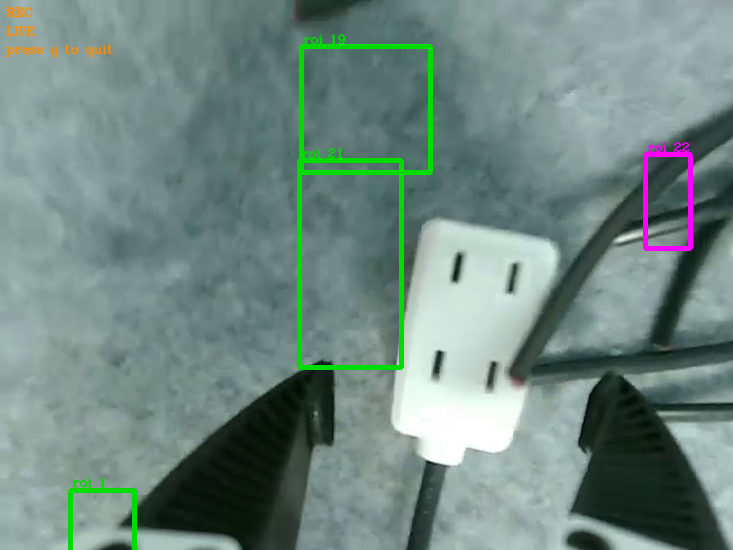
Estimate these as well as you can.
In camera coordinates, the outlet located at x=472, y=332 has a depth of 11.7 centimeters.
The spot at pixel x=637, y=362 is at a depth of 13.2 centimeters.
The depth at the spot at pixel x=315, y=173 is 12.5 centimeters.
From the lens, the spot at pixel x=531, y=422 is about 13.5 centimeters away.
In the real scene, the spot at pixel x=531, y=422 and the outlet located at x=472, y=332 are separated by 3.7 centimeters, point to point.
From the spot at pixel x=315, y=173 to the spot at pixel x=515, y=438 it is 8.5 centimeters.
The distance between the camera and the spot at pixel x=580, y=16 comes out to 12.3 centimeters.
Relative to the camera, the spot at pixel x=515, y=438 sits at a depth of 13.6 centimeters.
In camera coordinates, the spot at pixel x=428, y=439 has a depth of 12.2 centimeters.
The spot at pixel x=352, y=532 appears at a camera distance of 13.8 centimeters.
